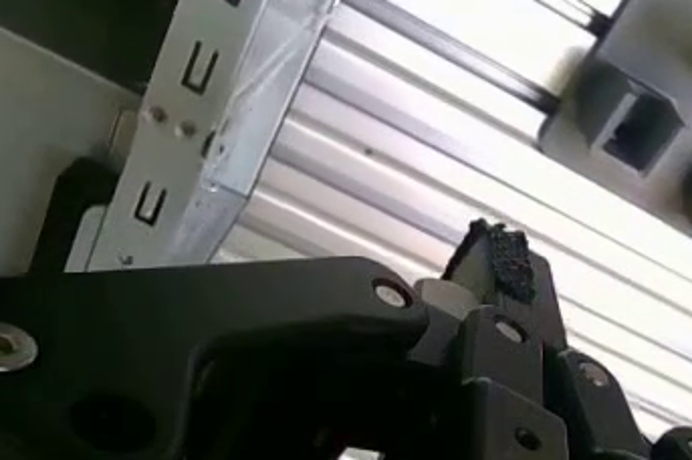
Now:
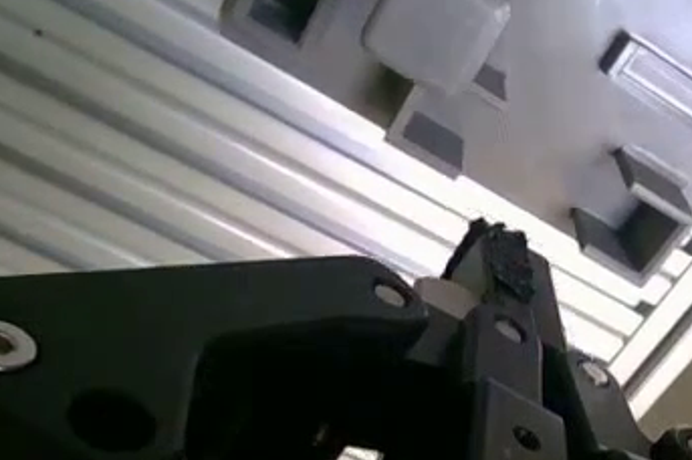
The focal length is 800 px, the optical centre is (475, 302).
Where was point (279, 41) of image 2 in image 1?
[626, 170]
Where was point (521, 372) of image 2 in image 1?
on the gripper
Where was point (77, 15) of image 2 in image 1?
[408, 137]
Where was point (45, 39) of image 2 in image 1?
[375, 158]
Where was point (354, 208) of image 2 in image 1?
[631, 296]
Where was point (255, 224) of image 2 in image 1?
hidden
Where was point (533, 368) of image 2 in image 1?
on the gripper
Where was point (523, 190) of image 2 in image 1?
out of view
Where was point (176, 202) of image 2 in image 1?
hidden
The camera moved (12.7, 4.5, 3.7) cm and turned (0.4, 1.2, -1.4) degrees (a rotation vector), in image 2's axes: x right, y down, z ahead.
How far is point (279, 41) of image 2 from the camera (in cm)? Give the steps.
Match in image 1: (626, 170)
Lens distortion: small
Without the rotation = (626, 170) rotated by (-0.4, -1.2, 1.4) degrees = (612, 180)
Disparity in x = 612 − 279 = 333 px
Pixels from centre = 612 − 475 = 137 px
Depth = (focal length × move right − pixels from centre × move ahead) ÷ disparity = (800 × 12.7 − 137 × 3.7) ÷ 333 = (10160 − 506.9) ÷ 333 = 9653.1 ÷ 333 = 29.0 cm
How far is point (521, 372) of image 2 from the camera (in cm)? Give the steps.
Match in image 1: it moves with the camera, so can't triangulate
Depth ≈ 10.9 cm
